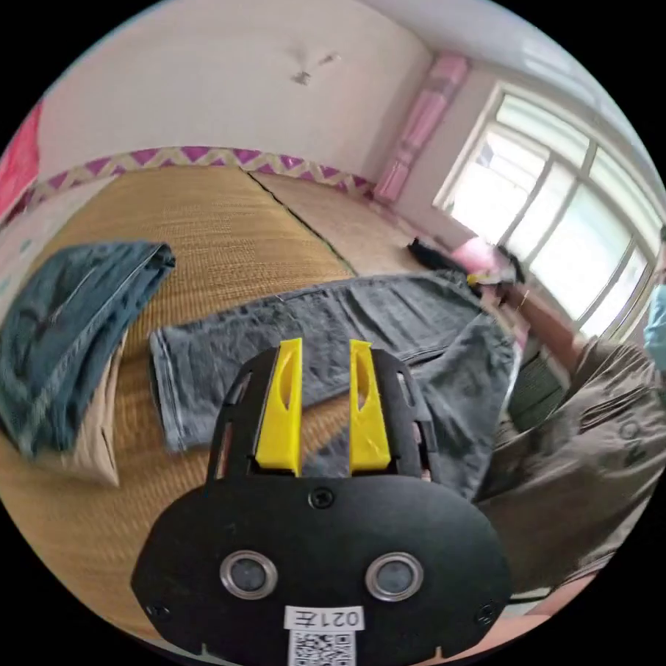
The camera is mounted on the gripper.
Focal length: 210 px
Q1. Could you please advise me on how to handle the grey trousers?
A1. Grasp the fabric gently by an edge and smooth out the creases before folding them.

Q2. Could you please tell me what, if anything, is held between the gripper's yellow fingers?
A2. Nothing; the fingers are open.

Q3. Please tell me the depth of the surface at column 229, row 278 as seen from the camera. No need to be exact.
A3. approximately 16 inches

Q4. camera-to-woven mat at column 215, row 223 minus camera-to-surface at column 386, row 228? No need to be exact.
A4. approximately -30 inches

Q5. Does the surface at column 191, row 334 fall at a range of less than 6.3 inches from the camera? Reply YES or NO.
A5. NO

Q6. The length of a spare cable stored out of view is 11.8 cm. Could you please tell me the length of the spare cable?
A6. The spare cable is 11.8 cm long.

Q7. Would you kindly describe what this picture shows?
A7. A black gripper with yellow fingers is above grey trousers spread on a woven straw mat, with folded clothes to the left, a person to the right and a bright window behind.

